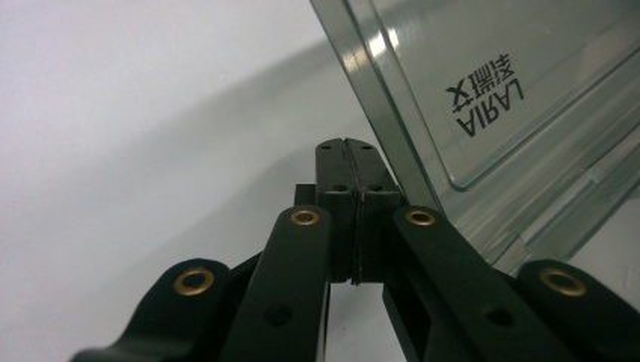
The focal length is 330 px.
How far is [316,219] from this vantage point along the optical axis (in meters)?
0.08

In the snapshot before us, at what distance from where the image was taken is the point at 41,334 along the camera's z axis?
3.56 inches

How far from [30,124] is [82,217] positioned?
3.9cm

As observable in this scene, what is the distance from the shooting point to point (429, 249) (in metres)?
0.07

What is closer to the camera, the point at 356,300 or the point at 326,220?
the point at 326,220

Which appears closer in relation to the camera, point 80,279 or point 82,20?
point 80,279

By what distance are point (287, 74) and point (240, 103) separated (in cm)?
2.3

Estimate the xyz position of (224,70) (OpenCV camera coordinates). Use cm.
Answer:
(-3.7, -4.3, 12.7)

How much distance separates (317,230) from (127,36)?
0.369 ft

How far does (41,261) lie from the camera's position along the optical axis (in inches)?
3.79

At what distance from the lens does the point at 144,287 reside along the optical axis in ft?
0.32

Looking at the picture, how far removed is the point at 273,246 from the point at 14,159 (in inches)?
3.87

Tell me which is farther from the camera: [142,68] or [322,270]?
[142,68]

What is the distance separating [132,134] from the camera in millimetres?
113

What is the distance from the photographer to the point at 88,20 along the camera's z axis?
0.13 meters

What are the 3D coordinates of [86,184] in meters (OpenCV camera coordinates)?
(-0.076, 0.001, 0.105)

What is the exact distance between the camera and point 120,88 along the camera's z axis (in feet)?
0.39
